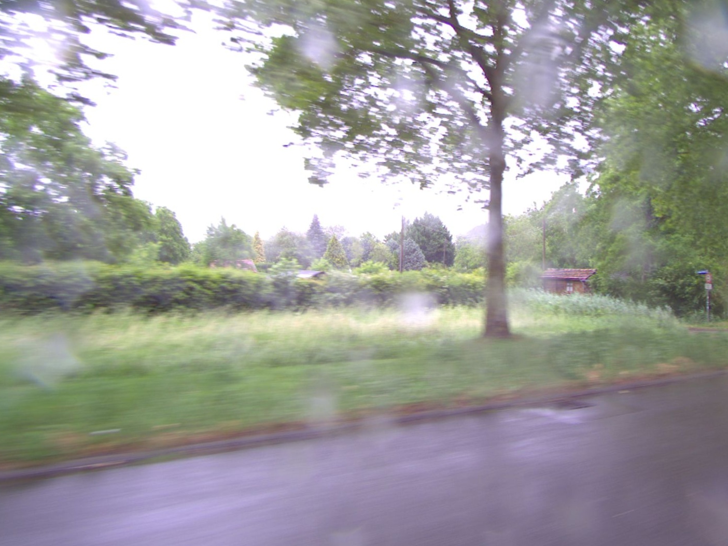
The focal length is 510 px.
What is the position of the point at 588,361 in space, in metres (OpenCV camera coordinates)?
(3.50, 1.33, 7.69)

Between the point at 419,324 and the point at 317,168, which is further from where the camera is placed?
the point at 419,324

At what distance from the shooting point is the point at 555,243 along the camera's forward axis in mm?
76746

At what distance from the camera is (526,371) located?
7.21 m

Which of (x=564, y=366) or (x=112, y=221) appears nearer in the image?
(x=564, y=366)

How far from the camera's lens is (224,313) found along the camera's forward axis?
2267cm

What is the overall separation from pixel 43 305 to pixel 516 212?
67.1 metres

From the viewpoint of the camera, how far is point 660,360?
8.28 m

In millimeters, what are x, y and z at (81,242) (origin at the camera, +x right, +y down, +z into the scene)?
(-12600, -1287, 24069)

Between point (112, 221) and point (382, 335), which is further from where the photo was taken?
point (112, 221)

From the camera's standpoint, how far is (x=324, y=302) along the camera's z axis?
2551 cm

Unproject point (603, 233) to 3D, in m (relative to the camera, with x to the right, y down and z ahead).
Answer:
(17.37, -2.78, 35.68)

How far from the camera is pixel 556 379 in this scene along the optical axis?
696 cm

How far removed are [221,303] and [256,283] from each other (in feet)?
5.75

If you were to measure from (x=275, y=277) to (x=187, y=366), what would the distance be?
35.7 feet

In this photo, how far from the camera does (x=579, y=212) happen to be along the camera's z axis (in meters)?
37.3

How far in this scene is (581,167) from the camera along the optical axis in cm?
1470

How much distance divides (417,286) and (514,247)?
1952 inches

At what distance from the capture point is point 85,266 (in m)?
19.6

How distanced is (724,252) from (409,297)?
24.5m

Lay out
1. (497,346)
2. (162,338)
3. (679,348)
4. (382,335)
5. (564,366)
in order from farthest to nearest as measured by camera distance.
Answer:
(382,335)
(162,338)
(679,348)
(497,346)
(564,366)

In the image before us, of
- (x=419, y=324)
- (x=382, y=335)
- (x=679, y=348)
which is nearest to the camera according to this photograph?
(x=679, y=348)

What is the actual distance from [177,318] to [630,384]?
1633 centimetres
